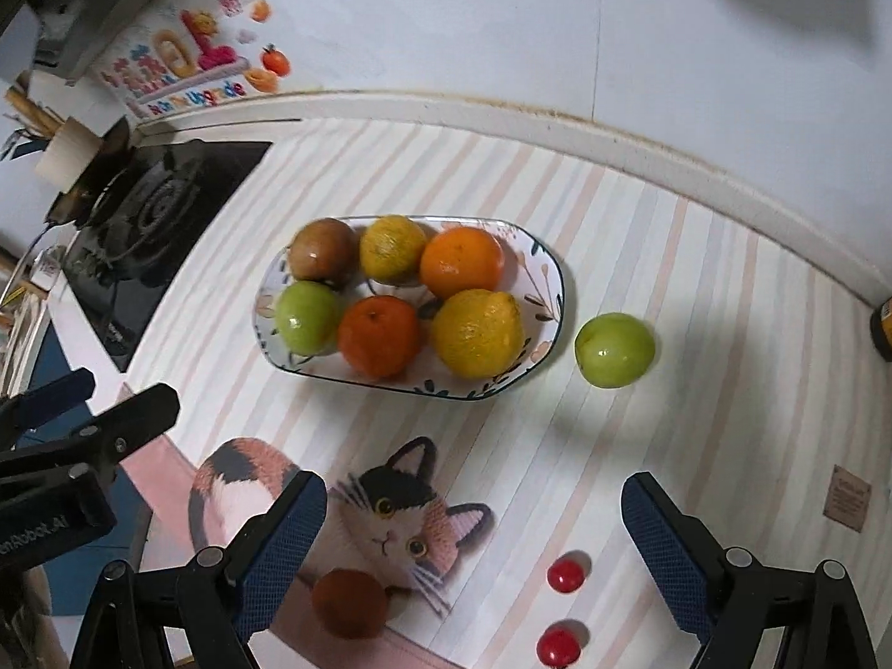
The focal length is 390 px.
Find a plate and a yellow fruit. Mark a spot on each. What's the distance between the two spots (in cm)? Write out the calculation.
Plate: at (532, 272), depth ≈ 30.6 cm
Yellow fruit: at (476, 334), depth ≈ 24.3 cm
Gap in the image plane ≈ 7.3 cm
Depth gap = 30.6 - 24.3 = 6.3 cm
Straight-line distance = sqrt(gap in the image plane^2 + depth gap^2) = sqrt(7.3^2 + 6.3^2) = 9.6 cm
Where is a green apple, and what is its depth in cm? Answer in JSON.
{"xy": [616, 346], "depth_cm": 24.7}
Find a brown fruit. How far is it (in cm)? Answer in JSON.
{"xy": [348, 599], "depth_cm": 21.7}
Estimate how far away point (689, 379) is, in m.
0.28
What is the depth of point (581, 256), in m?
0.32
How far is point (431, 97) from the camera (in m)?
0.37
